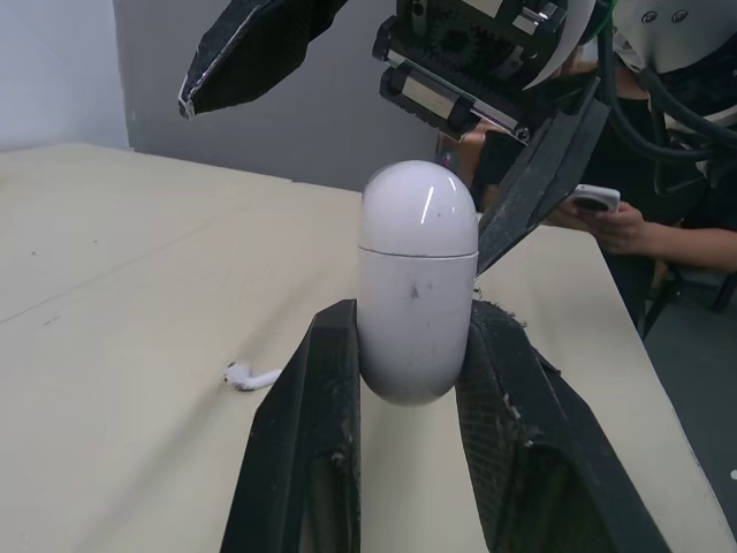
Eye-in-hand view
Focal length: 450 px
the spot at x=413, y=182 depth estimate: 8 centimetres
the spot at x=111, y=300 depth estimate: 31 centimetres
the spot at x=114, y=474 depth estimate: 18 centimetres
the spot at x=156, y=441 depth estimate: 20 centimetres
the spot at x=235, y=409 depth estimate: 22 centimetres
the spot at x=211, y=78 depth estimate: 10 centimetres
